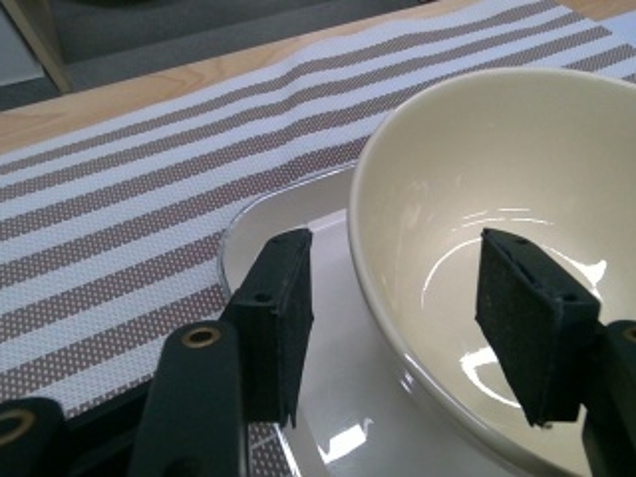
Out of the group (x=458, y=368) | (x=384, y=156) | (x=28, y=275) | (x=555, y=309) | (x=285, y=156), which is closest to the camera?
(x=555, y=309)

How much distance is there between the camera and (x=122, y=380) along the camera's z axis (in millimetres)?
149

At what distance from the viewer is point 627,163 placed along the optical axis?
13.2 centimetres

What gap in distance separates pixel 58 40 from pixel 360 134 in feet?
4.753

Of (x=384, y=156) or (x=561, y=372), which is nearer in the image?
(x=561, y=372)

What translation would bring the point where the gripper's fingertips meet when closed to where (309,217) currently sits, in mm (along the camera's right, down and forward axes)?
(-22, -16, 69)

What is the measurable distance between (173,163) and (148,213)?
0.096 feet

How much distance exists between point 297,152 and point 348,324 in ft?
0.296

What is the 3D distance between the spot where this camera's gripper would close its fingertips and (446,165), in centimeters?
4.5

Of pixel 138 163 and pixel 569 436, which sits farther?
pixel 138 163

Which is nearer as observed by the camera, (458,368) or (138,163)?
(458,368)

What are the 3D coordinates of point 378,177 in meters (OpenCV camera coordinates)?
(0.016, -0.016, 0.115)

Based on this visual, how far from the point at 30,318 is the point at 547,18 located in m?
0.325

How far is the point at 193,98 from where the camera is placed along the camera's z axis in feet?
0.786

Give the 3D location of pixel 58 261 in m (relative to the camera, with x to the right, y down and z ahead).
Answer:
(-0.101, 0.009, 0.177)

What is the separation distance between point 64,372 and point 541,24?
31.5cm

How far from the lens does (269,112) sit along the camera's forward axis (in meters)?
0.223

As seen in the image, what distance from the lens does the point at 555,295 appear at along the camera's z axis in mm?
67

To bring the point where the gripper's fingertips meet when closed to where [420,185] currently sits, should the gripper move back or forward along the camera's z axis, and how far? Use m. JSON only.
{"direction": "forward", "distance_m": 0.020}

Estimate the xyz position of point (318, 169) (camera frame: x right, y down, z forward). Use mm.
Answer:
(1, -31, 199)

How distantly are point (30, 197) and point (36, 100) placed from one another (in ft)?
3.736

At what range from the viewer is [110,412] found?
0.223ft

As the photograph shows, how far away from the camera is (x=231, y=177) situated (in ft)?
0.650

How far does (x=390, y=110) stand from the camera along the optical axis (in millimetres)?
221

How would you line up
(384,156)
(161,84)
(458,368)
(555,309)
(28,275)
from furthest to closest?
(161,84) > (28,275) > (458,368) > (384,156) > (555,309)

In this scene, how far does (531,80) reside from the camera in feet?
0.428

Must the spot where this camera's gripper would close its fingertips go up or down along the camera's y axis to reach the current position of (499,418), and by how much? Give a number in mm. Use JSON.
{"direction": "down", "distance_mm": 51}
